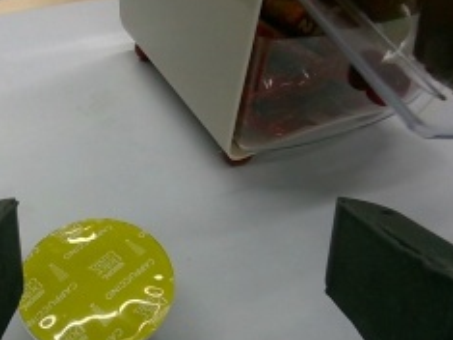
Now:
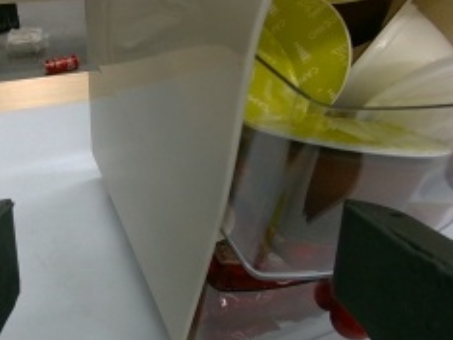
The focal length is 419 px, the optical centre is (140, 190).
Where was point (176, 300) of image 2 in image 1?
[224, 86]
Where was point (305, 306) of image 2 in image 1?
[341, 92]
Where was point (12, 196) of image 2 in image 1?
[47, 68]
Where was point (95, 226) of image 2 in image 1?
[130, 85]
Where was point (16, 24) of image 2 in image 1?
out of view
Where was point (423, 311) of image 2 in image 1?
on the gripper
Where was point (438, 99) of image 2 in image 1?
out of view
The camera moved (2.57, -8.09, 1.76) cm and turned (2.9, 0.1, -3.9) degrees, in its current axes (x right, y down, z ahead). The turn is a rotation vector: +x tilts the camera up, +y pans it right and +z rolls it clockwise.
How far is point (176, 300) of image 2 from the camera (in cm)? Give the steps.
Match in image 1: (224, 86)
Lens distortion: small
With the camera's turn undone = (224, 86) rotated by (-2.9, -0.1, 3.9) degrees = (228, 114)
Parallax in y = 114 - 300 = -186 px
Pixels from centre = 114 - 190 = -76 px
Depth = (focal length · move down - pixels from centre · move ahead) / parallax = (419 · (-8.09) - (-76) · 1.76) / (-186) = (-3389.71 - (-133.76)) / (-186) = -3255.95 / (-186) = 17.5 cm
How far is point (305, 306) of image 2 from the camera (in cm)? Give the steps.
Match in image 1: (341, 92)
Lens distortion: small
With the camera's turn undone = (341, 92) rotated by (-2.9, -0.1, 3.9) degrees = (344, 128)
Parallax in y = 128 - 306 = -178 px
Pixels from centre = 128 - 190 = -62 px
Depth = (focal length · move down - pixels from centre · move ahead) / parallax = (419 · (-8.09) - (-62) · 1.76) / (-178) = (-3389.71 - (-109.12)) / (-178) = -3280.59 / (-178) = 18.4 cm
